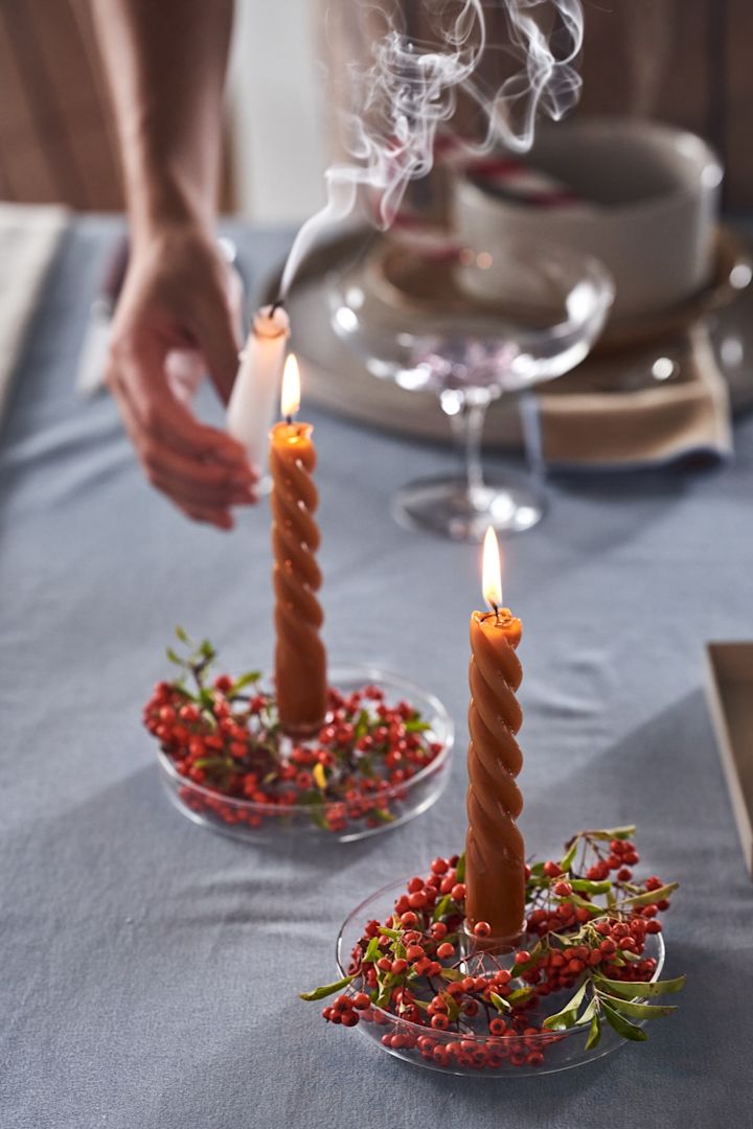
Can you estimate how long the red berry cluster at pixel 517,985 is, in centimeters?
12.8 cm

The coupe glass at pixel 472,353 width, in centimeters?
12.3 cm

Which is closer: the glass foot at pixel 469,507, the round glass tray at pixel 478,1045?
the round glass tray

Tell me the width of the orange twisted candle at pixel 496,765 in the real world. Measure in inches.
0.7 in

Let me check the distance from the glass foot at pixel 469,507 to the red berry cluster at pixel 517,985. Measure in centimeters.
36.3 cm

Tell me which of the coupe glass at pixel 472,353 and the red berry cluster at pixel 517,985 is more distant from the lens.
the coupe glass

